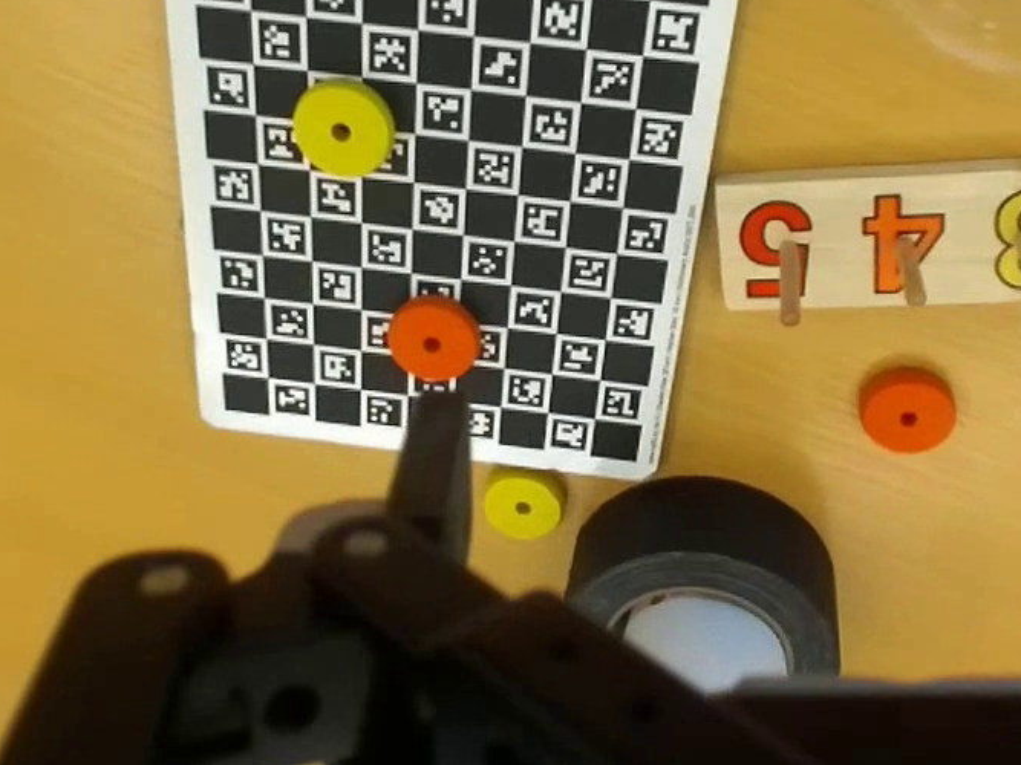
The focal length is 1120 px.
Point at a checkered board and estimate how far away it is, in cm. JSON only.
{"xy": [559, 80], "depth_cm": 39.9}
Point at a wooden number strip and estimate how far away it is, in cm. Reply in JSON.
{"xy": [966, 285], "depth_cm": 41.2}
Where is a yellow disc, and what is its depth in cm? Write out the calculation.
Pixel: (360, 109)
Opposite edges: (293, 129), (395, 129)
Apparent size = 395 - 293 = 102 px
True size ~ 3.8 cm
Depth = focal length * true size / apparent size = 1120 * 3.8 / 102 = 41.7 cm
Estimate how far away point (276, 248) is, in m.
0.443
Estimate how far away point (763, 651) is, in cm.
45.6
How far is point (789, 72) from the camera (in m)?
0.396
